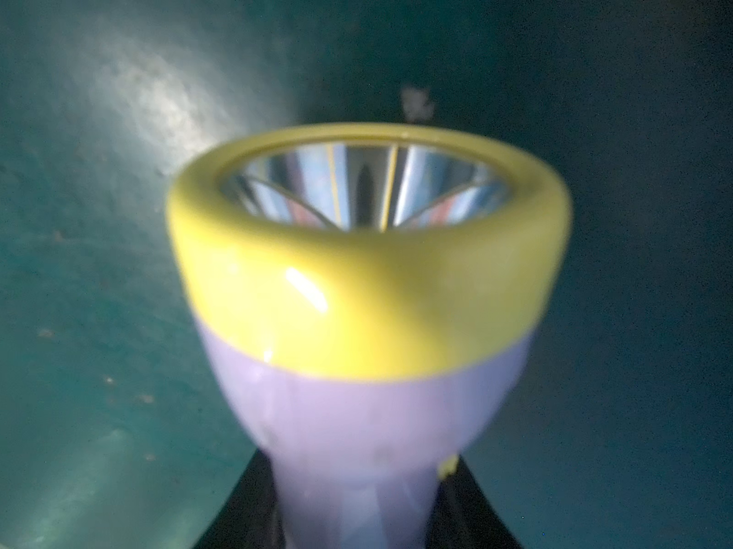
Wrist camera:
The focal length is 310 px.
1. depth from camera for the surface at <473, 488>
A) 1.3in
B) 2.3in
B
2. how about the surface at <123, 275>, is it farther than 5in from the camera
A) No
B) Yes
A
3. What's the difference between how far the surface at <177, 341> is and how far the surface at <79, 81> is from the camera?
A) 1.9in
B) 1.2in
B
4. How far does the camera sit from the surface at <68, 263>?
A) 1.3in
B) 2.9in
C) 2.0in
B
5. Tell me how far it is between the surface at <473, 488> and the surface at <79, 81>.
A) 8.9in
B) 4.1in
B
